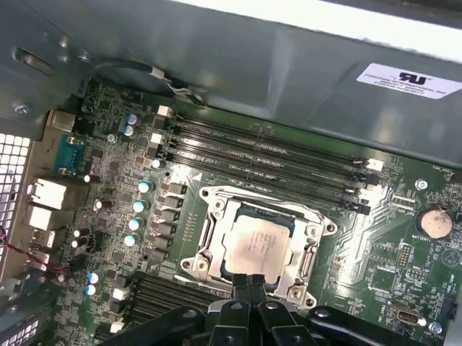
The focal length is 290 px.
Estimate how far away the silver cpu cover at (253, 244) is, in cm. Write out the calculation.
Physical span ≈ 8.2 cm
Endpoints: (202, 232), (314, 260)
Span in the image = √((314 - 202)² + (260 - 232)²) = 115 px
Depth = focal length · physical span / span in the image = 290 · 8.2 / 115 = 20.7 cm
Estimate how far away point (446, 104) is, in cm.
10.6
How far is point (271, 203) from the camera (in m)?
0.207
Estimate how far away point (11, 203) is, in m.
0.187
